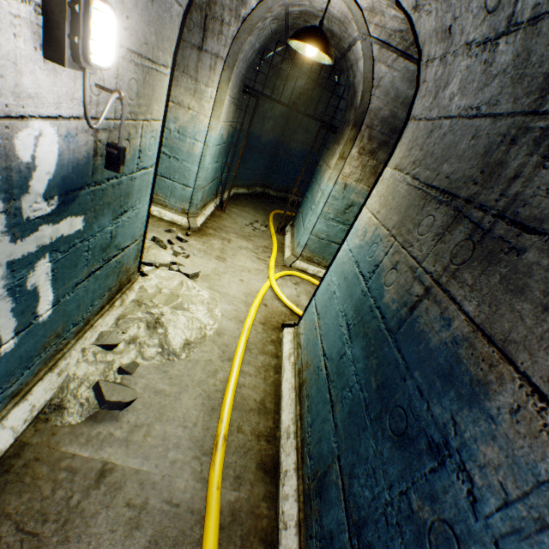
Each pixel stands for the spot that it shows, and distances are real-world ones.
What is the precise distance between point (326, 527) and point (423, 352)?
3.23ft

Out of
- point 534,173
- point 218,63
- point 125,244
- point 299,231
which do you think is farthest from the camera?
point 299,231

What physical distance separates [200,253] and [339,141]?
271 cm

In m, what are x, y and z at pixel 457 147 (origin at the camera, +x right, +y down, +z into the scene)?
(0.90, -0.63, 1.35)

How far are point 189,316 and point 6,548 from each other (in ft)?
5.50

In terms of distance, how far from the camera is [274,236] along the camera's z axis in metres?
5.30

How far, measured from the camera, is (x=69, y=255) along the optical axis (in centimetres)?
151

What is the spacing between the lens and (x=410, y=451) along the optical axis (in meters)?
1.01

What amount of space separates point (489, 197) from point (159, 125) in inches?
82.4

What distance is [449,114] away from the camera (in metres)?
1.50

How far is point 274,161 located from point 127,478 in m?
7.66

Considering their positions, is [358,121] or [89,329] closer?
[89,329]

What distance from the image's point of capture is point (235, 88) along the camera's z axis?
396 centimetres

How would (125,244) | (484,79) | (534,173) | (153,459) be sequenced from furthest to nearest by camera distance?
(125,244) > (153,459) > (484,79) > (534,173)

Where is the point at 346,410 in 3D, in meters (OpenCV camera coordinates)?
(0.39, 0.74, 1.50)

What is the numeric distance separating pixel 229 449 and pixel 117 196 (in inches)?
72.2

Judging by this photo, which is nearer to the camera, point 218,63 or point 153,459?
point 153,459

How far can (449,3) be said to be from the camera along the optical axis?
1.51 meters

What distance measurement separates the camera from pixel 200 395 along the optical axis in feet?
6.88

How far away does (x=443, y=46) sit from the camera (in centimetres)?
163

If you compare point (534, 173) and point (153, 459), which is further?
point (153, 459)

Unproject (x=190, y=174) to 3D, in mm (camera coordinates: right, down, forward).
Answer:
(-1224, -1462, 4016)

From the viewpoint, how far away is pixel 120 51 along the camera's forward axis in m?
1.34
